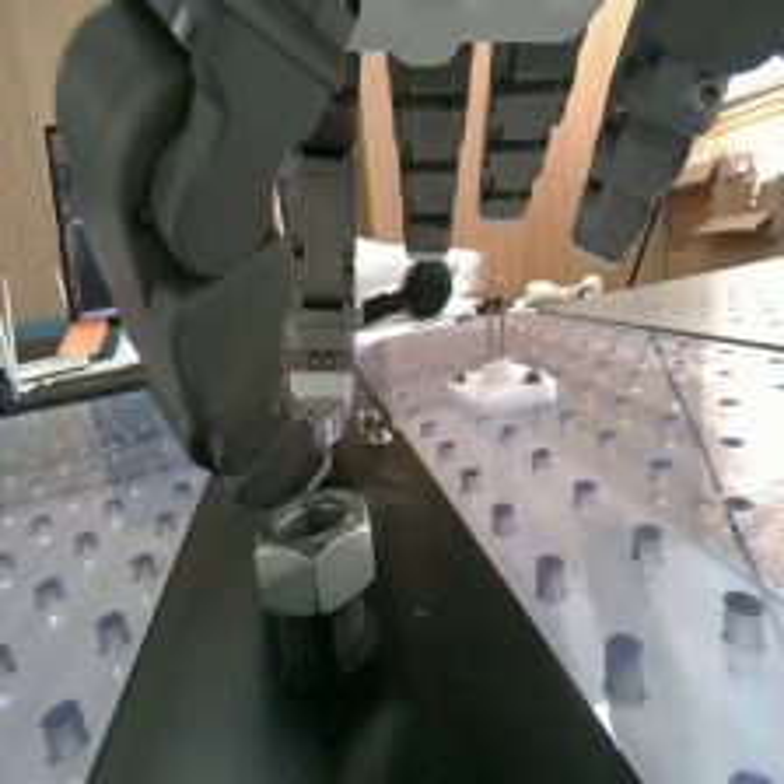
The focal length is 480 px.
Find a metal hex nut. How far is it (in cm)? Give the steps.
Pixel: (313, 554)
Endpoints: (315, 491), (315, 614)
Apparent size = 614 − 491 = 123 px
True size ≈ 1.9 cm
Distance = focal length × true size / apparent size = 480 × 1.9 / 123 = 7.4 cm
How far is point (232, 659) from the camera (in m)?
0.082
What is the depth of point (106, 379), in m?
0.849
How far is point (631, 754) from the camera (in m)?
0.066
